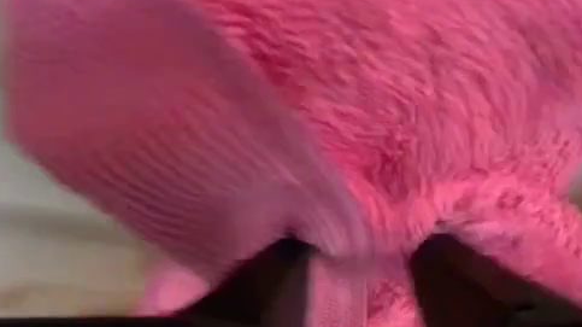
TCP to the pink towel at (347, 295), side/vertical/depth components?
Left by 0.003 meters, down by 0.019 meters, back by 0.001 meters.
